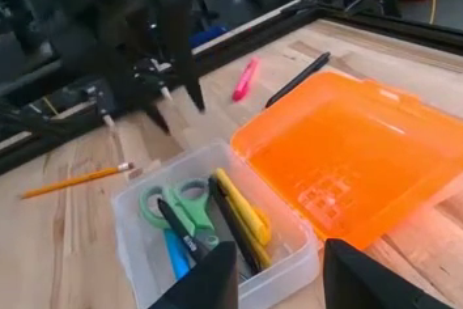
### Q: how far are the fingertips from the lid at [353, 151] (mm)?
306mm.

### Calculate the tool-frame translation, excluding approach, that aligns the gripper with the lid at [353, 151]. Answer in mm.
97mm to the right, 56mm down.

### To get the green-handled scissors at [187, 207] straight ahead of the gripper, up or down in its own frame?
Down.

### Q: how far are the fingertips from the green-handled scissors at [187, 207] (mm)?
295mm.

